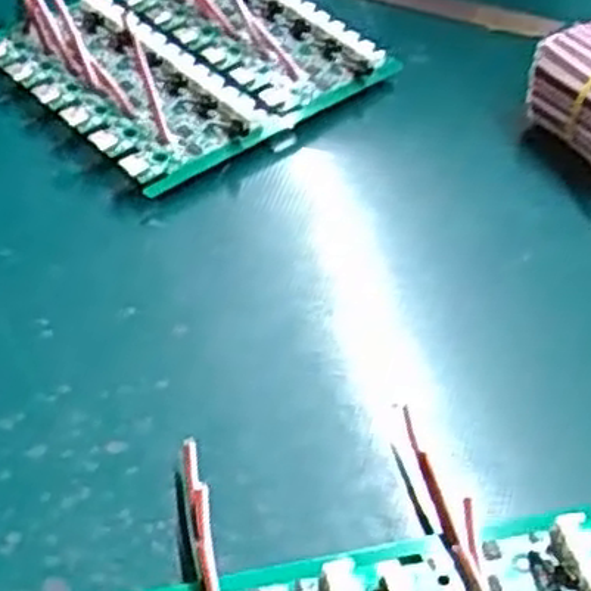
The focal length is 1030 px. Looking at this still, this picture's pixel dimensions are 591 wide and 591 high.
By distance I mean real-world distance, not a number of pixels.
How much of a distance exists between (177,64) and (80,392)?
0.143 meters

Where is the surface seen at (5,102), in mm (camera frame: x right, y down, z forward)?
(-104, -69, 373)

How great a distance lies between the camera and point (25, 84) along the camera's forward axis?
36.4 centimetres

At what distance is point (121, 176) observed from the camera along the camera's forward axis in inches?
13.40

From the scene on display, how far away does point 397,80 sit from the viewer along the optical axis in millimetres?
393

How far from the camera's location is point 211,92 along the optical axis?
36.5 centimetres

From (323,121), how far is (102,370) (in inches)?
5.24

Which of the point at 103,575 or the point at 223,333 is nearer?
the point at 103,575

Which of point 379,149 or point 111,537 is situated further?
point 379,149

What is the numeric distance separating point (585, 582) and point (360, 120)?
196mm

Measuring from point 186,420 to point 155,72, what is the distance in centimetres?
14.6

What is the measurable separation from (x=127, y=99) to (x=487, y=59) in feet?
0.463

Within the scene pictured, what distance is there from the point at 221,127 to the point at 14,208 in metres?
0.075

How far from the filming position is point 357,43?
0.390 m

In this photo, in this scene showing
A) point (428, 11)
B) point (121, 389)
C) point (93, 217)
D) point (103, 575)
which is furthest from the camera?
point (428, 11)

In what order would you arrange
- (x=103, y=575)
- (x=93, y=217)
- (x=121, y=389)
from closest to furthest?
(x=103, y=575)
(x=121, y=389)
(x=93, y=217)

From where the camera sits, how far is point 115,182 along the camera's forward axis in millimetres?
342

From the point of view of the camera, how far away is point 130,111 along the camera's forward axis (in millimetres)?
359

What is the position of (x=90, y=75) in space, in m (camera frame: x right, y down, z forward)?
(-0.073, -0.078, 0.371)

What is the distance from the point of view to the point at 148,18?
0.392 meters

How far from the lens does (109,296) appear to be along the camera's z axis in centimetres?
31.1

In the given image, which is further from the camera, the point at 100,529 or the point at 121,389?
the point at 121,389

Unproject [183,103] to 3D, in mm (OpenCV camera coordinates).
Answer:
(-39, -67, 362)
